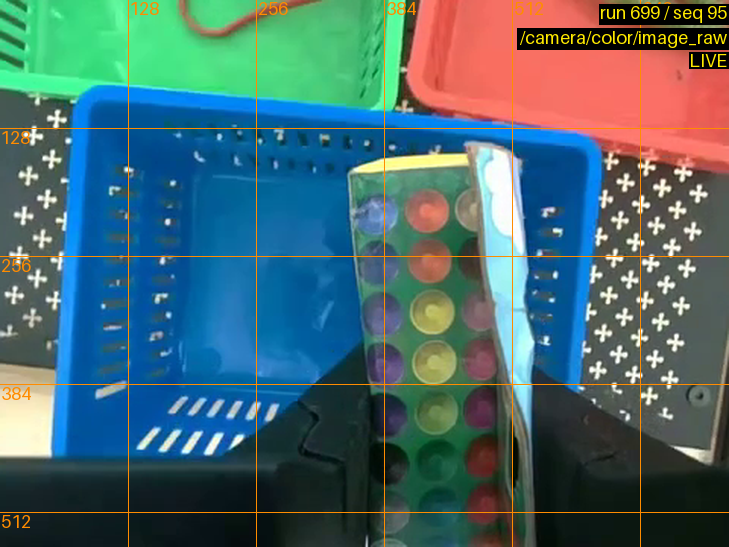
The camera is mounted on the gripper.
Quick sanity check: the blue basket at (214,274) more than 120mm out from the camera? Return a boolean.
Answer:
true
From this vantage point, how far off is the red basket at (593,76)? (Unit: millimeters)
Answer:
around 195mm
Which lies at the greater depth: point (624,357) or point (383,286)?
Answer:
point (624,357)
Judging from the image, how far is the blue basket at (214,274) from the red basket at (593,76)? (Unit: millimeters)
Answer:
around 173mm
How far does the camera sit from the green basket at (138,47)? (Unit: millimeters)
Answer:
around 199mm
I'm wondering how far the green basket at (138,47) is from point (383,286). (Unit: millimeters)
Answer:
around 174mm
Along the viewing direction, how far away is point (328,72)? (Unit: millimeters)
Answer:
around 198mm
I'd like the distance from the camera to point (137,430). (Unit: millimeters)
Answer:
around 172mm
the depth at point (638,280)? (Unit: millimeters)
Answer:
around 199mm
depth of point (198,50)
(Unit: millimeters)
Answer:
around 199mm
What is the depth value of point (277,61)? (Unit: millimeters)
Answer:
around 199mm
